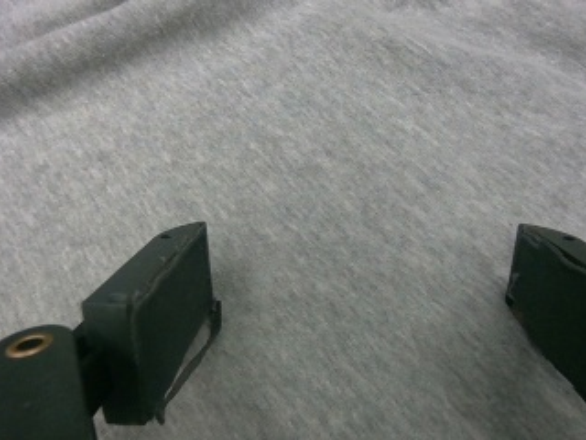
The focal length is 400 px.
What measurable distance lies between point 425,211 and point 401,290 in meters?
0.025

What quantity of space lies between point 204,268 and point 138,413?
0.030 m

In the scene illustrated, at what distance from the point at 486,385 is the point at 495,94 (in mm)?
93

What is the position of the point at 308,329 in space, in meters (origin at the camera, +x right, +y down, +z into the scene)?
(0.004, 0.026, 0.096)

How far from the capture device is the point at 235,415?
0.089 m

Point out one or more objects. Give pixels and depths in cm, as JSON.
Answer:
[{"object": "skirt", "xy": [348, 118], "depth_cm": 12.8}]

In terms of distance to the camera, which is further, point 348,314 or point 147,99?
point 147,99

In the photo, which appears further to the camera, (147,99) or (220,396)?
(147,99)

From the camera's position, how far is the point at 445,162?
0.383 feet

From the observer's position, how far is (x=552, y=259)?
7.0 centimetres

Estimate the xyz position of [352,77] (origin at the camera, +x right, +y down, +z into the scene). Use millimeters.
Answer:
(21, -49, 137)

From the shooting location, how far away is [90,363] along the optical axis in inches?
2.33

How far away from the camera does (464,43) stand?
140mm

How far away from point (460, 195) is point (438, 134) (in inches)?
0.90

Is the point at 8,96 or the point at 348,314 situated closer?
the point at 348,314

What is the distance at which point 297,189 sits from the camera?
4.57 inches

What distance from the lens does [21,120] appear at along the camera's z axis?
0.138 metres

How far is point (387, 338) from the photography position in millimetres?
93
